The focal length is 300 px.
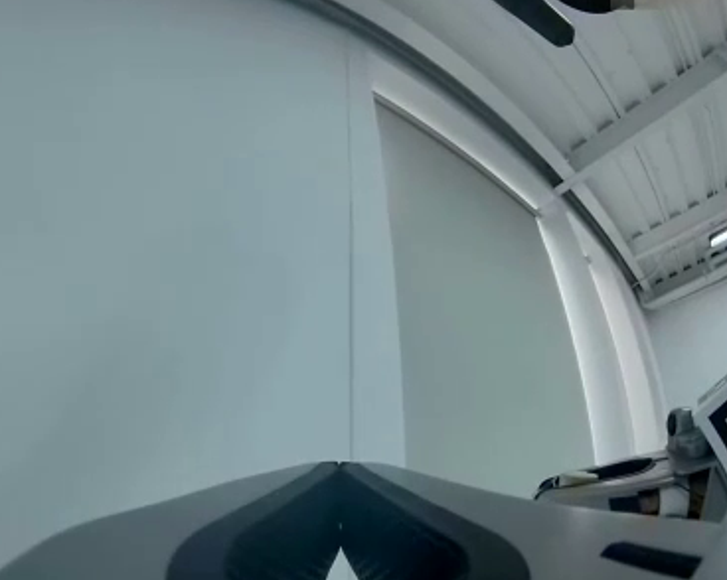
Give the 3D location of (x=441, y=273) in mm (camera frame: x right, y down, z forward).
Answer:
(256, -57, 966)

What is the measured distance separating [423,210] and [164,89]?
0.870 meters

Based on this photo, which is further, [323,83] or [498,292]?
[498,292]

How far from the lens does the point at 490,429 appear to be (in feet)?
2.622

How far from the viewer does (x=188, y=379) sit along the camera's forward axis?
0.948 ft

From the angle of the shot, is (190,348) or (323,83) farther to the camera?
(323,83)

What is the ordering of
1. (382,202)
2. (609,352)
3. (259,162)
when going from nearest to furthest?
(259,162) < (382,202) < (609,352)

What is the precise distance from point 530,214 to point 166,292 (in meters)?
2.242

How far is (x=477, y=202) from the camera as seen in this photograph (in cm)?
142.7

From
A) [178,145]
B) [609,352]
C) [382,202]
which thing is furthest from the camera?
[609,352]

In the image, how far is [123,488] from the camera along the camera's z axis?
203mm

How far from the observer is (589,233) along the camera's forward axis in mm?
2274

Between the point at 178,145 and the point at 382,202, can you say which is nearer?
the point at 178,145

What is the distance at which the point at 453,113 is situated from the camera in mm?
1396

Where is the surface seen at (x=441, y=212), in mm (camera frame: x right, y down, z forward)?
(307, -310, 1151)

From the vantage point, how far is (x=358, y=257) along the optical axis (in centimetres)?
51.8

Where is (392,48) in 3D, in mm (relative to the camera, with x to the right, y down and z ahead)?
(159, -1261, 1334)

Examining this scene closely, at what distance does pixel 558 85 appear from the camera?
1.487 m

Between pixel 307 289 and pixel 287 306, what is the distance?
45mm

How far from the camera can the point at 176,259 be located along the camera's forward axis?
338 mm

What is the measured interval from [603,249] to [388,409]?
3156 millimetres

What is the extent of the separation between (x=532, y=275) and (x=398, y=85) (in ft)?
3.792

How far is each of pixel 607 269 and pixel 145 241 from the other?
325.0cm
